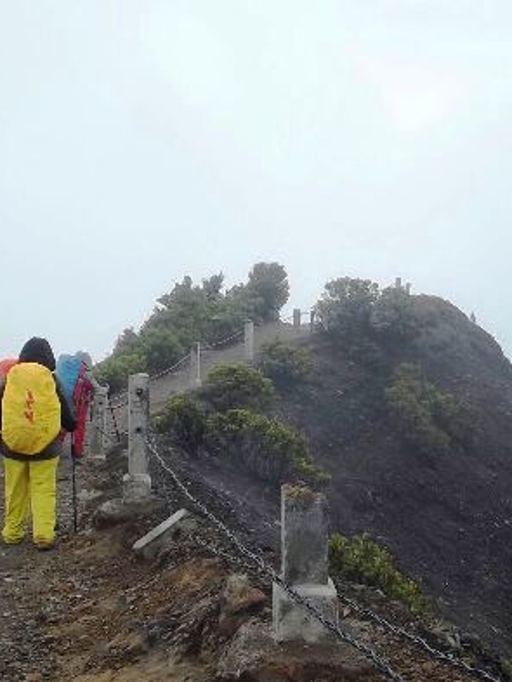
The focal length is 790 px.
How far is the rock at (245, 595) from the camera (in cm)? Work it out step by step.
Endpoints: (221, 593), (264, 593)
True size ≈ 24.1 cm
Size in pixels = 264 - 221 = 43 px
Distance = focal length * true size / size in pixels = 790 * 24.1 / 43 = 442.8 cm
